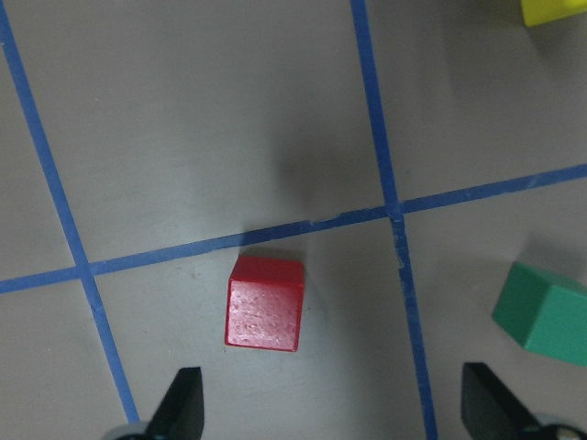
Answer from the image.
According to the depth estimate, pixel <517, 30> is 0.29 metres from the camera.
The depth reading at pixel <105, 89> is 0.29 metres.
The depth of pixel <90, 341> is 0.33 metres.
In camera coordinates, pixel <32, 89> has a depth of 0.29 metres.
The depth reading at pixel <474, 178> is 0.31 metres.
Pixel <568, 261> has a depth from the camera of 0.32 metres.
